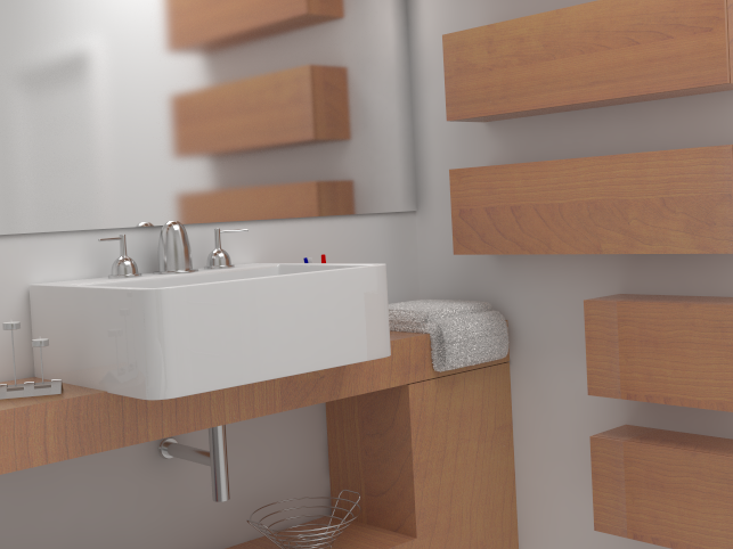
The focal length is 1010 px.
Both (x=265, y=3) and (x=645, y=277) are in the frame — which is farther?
(x=265, y=3)

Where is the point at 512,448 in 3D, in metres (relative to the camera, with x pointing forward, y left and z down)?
(2.99, -0.43, 0.51)

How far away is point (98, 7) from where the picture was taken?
97.0 inches

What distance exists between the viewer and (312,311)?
2231 mm

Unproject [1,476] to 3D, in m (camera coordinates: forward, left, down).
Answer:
(2.33, 0.83, 0.46)

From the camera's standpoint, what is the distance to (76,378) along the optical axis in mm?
2209

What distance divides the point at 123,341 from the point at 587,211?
1187 mm

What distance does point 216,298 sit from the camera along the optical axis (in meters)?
2.06

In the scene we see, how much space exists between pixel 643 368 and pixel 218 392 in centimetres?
102

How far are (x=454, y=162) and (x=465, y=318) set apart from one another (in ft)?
1.72

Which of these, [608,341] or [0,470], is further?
[608,341]

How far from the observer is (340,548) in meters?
2.68

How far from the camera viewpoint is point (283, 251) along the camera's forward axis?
2861mm

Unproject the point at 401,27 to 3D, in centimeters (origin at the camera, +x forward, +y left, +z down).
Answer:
(315, -11, -77)

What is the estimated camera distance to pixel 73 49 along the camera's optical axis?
242cm

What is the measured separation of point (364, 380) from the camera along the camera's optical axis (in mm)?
2590

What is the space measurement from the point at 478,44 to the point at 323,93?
0.48m

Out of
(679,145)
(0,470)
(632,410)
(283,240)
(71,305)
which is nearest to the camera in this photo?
(0,470)

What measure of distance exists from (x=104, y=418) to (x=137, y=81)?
893mm

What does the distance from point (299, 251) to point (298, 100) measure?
43 cm

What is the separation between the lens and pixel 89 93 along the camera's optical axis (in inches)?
96.5

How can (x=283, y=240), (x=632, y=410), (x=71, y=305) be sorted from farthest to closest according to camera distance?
1. (x=283, y=240)
2. (x=632, y=410)
3. (x=71, y=305)

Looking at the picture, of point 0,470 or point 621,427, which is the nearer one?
point 0,470
